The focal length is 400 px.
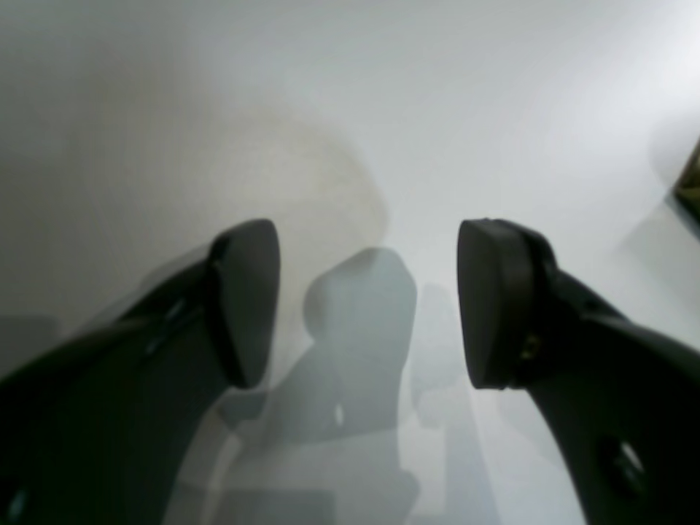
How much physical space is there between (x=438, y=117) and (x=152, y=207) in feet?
0.353

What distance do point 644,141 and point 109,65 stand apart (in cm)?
21.2

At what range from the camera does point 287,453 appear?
0.414 ft

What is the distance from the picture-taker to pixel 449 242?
0.145 metres

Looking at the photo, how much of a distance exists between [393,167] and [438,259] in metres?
0.038

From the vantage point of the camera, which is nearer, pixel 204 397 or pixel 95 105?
pixel 204 397

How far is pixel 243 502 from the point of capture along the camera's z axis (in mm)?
122

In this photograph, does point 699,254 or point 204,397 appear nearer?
point 204,397

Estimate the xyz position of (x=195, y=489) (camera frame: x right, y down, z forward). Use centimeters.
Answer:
(-4.6, 6.8, 12.1)

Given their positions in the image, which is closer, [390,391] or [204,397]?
[204,397]

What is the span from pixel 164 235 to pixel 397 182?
0.265 ft

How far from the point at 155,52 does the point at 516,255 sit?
0.451 ft

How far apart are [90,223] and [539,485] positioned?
6.83 inches

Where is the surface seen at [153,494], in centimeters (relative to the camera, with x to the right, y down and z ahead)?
(-3.3, 3.9, 6.8)

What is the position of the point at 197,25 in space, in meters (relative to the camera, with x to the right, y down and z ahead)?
(-0.054, -0.084, 0.145)

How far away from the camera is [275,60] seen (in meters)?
0.147

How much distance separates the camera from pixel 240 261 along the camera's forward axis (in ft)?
0.288

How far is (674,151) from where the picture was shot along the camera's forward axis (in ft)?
0.546

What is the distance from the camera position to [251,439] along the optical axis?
12.5 centimetres

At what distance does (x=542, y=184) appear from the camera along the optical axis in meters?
0.155

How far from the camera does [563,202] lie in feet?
0.508
